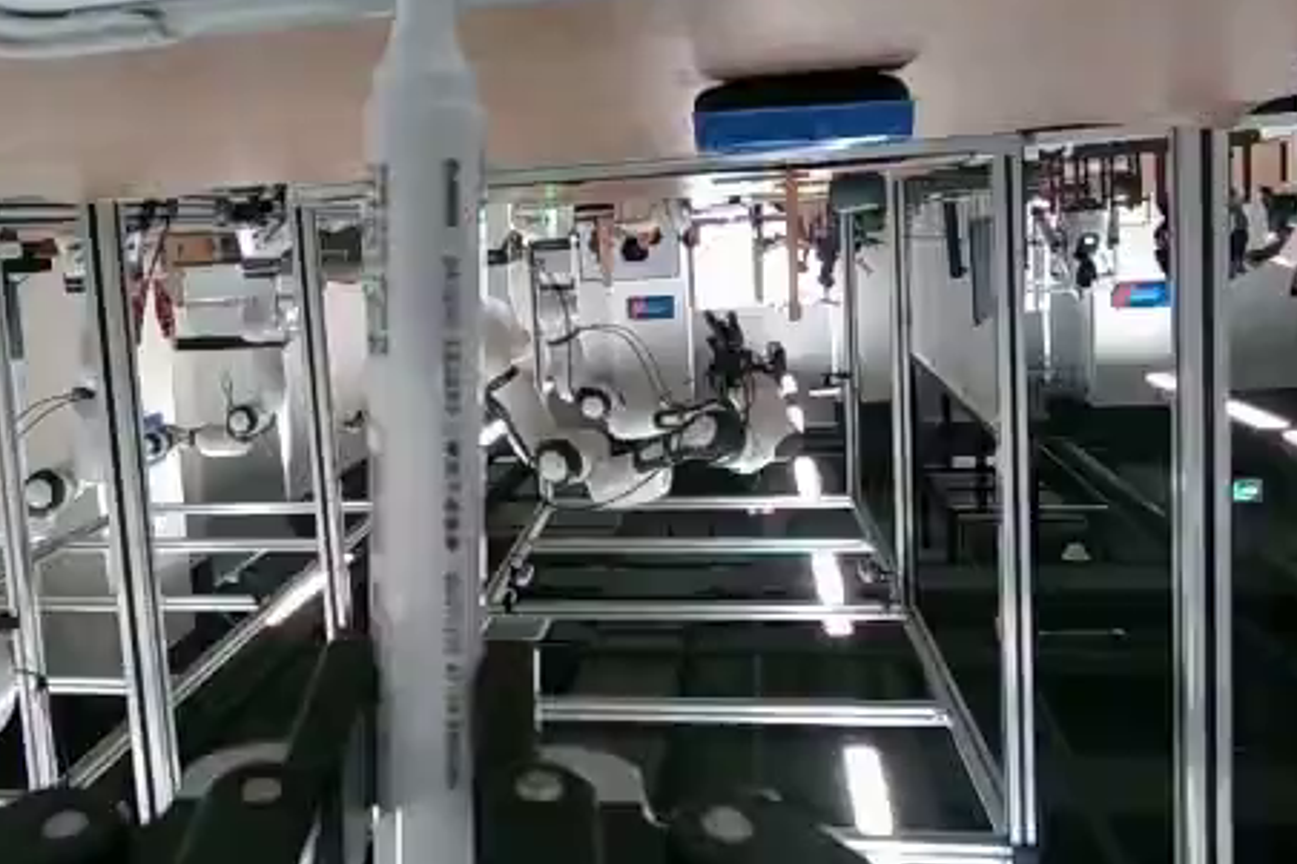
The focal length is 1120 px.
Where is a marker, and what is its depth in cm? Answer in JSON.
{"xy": [420, 110], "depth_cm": 12.8}
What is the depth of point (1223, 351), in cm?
107.3
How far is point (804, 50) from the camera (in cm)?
46.8
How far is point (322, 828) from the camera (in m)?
0.11
